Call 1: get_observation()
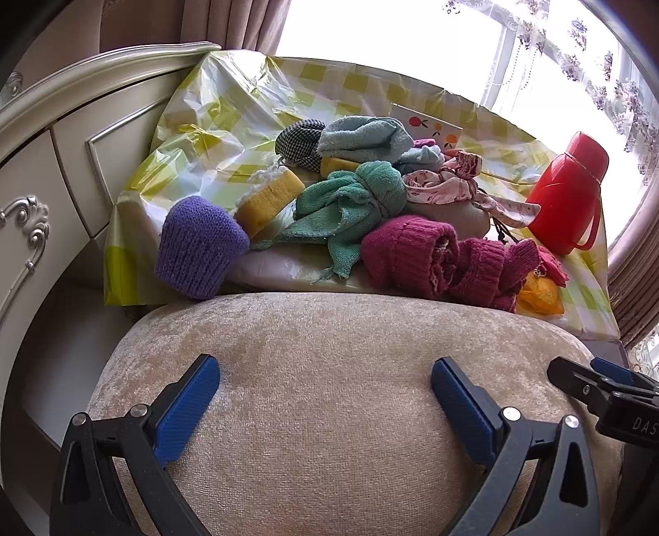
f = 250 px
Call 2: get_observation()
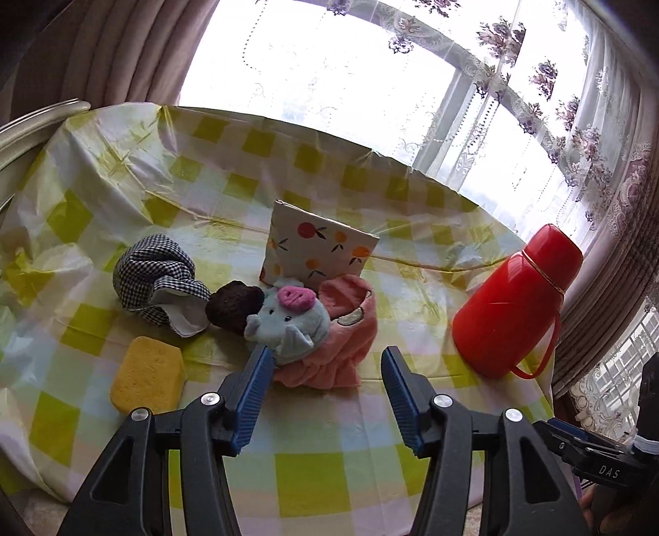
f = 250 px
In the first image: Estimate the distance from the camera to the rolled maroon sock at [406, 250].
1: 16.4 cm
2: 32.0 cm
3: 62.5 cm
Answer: 1: 16.4 cm
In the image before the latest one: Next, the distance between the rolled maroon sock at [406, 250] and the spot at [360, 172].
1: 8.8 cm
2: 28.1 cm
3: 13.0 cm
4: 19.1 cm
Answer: 1: 8.8 cm
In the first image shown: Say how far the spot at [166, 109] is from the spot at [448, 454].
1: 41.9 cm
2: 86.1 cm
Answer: 1: 41.9 cm
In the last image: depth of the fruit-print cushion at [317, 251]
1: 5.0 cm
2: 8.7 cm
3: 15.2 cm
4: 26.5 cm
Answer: 4: 26.5 cm
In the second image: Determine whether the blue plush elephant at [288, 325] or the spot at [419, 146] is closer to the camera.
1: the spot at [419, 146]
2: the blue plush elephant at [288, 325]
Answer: 2: the blue plush elephant at [288, 325]
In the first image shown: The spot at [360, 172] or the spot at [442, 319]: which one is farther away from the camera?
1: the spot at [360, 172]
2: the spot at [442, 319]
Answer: 1: the spot at [360, 172]
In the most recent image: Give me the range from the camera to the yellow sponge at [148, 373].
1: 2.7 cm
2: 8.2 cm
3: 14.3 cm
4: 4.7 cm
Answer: 3: 14.3 cm
